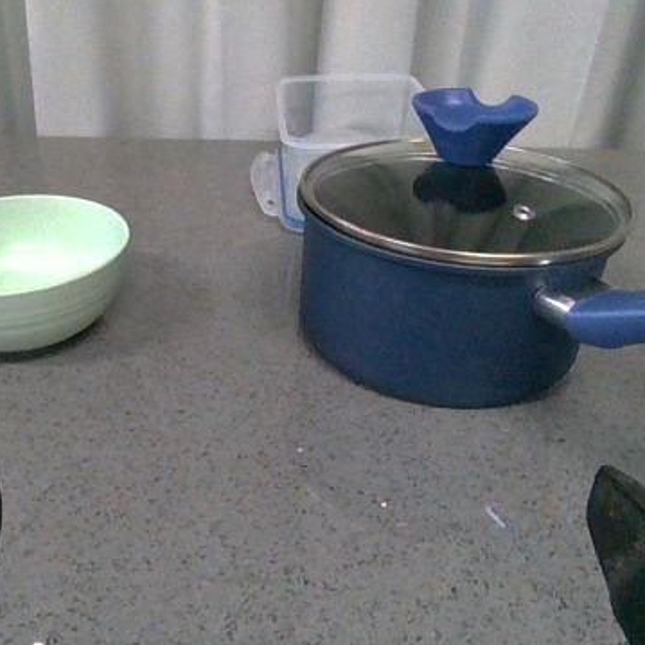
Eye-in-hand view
Relative to the long handle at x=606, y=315, which way, left or right in the camera view, is the gripper's sideways misalignment? Left.
After a horizontal flip of this photo, the gripper would be on which side of the long handle: left or right? Right.
